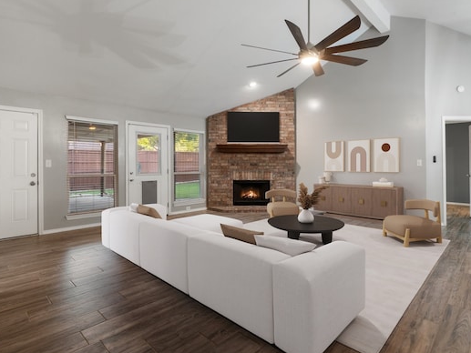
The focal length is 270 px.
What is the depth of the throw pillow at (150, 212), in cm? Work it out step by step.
Edges: (136, 208), (161, 216)
Real size ≈ 32.9 cm
Size in pixels = sqrt((161 - 136)^2 + (216 - 208)^2) = 26 px
Depth = focal length * real size / size in pixels = 270 * 32.9 / 26 = 341.7 cm
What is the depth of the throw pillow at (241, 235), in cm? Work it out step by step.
Edges: (220, 225), (264, 234)
Real size ≈ 37.2 cm
Size in pixels = sqrt((264 - 220)^2 + (234 - 225)^2) = 45 px
Depth = focal length * real size / size in pixels = 270 * 37.2 / 45 = 223.2 cm
